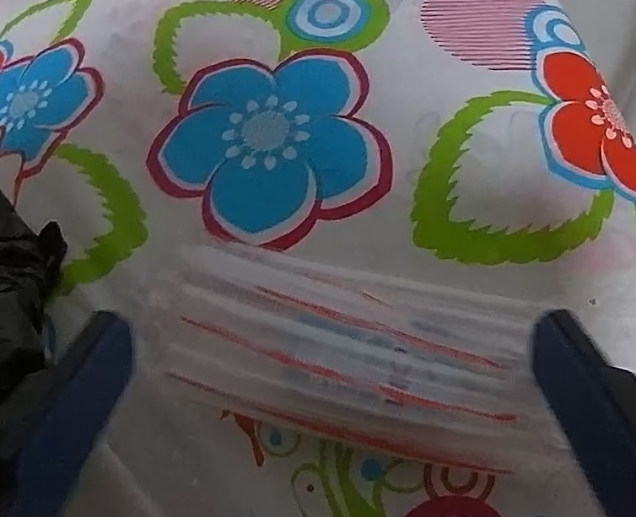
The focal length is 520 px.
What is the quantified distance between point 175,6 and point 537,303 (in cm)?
19.2

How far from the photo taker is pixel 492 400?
0.121 metres

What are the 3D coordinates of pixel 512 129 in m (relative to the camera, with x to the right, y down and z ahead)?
(0.064, -0.041, 0.158)

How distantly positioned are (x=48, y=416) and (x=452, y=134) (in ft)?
0.453

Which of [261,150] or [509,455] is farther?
[261,150]

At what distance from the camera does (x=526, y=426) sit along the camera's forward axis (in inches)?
4.61

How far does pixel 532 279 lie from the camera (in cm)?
13.4

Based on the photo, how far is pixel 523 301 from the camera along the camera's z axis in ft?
0.433

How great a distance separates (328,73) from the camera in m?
0.178

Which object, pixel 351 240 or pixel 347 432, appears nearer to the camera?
pixel 347 432

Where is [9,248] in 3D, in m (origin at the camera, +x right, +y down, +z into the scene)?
(-0.088, 0.000, 0.131)

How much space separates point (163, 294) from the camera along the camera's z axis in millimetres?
144

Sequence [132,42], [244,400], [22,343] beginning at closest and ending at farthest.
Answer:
[22,343]
[244,400]
[132,42]

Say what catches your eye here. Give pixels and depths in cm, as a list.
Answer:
- flowered tablecloth [269,138]: 16.6 cm

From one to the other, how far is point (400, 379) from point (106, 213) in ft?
0.341

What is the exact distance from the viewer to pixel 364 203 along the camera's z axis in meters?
0.151

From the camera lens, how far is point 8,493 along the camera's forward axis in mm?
66
